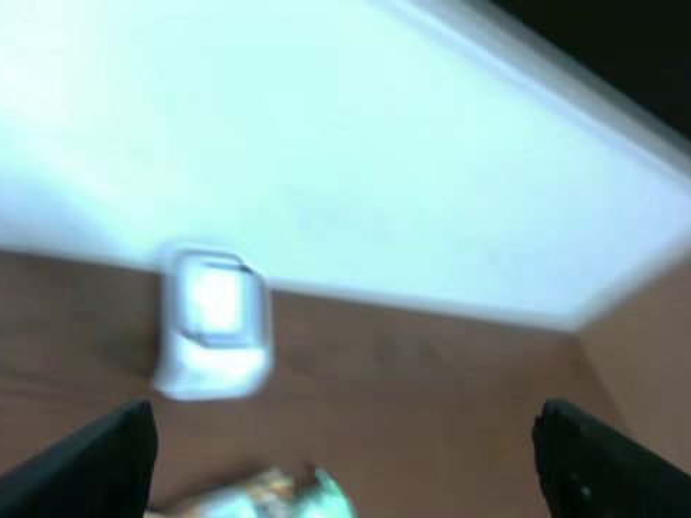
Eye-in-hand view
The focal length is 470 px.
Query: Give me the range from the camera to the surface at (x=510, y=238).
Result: I'd estimate 65 centimetres.
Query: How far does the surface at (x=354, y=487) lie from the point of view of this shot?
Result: Looks like 49 centimetres.
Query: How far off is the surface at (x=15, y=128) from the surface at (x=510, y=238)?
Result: Best guess: 57 centimetres.
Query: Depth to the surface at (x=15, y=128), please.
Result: Looks like 35 centimetres.
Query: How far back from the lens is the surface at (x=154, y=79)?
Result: Looks like 35 centimetres.
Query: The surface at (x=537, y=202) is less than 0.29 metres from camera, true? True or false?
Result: False
